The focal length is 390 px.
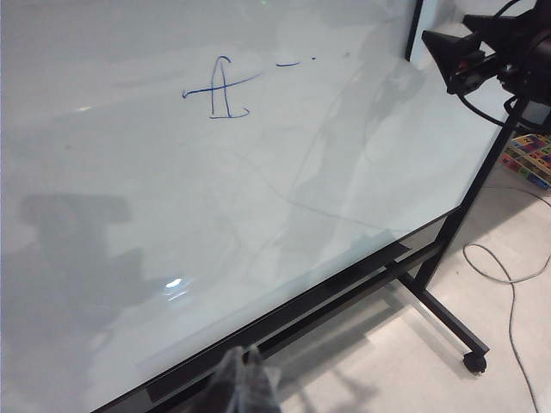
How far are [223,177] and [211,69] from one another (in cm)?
12.8

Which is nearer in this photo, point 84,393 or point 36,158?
point 36,158

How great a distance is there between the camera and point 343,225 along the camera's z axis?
69.1 centimetres

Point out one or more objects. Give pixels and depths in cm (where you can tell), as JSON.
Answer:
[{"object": "board", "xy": [214, 215], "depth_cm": 47.0}, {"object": "black wheeled stand", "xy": [448, 318], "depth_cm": 123.6}, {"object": "coloured mat", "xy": [534, 159], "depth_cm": 194.5}, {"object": "writing", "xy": [219, 87], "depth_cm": 36.6}, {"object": "grey cable", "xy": [508, 275]}]

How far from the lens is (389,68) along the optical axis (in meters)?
0.496

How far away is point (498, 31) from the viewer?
0.405 meters

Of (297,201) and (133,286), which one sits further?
(297,201)

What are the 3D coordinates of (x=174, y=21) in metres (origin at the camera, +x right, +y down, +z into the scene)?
(-0.084, -0.145, 0.305)

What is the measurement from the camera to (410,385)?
1.124 metres

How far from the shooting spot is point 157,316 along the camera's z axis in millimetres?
523

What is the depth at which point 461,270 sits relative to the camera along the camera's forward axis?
1479 mm

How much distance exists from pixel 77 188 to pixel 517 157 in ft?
7.022

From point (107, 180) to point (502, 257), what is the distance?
1.597 meters

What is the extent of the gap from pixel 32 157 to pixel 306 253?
45.3 centimetres

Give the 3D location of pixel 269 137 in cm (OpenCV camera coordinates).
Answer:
(-1.5, -8.0, 44.5)

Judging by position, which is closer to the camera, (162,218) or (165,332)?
(162,218)

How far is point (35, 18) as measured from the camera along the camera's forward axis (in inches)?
9.90

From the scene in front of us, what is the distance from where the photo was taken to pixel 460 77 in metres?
0.396
